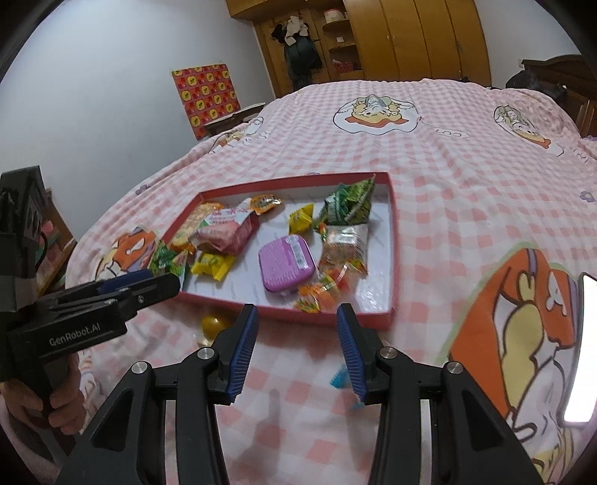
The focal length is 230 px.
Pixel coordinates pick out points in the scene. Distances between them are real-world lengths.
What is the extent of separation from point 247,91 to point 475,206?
3.158 meters

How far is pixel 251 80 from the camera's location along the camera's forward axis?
8.120 feet

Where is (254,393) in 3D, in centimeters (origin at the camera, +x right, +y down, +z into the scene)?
(-3.3, 10.5, 14.3)

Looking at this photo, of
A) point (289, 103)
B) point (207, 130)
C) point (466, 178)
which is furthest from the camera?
point (207, 130)

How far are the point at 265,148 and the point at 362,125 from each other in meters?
0.270

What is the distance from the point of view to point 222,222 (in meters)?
0.250

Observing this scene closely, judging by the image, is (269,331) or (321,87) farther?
(321,87)

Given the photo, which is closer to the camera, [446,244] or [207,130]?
[446,244]

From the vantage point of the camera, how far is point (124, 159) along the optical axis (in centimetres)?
124.6

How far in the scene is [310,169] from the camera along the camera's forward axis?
37.4 centimetres

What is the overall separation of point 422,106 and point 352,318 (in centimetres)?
77.0

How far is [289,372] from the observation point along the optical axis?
5.95 inches

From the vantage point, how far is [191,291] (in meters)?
0.233

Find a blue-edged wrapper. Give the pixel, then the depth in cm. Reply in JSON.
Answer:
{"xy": [341, 379], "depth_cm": 13.7}

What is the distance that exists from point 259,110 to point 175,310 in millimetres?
2498

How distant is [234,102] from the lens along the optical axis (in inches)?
88.85

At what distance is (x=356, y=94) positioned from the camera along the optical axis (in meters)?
0.695

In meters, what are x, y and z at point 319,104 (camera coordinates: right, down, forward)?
(0.074, -0.529, 0.709)
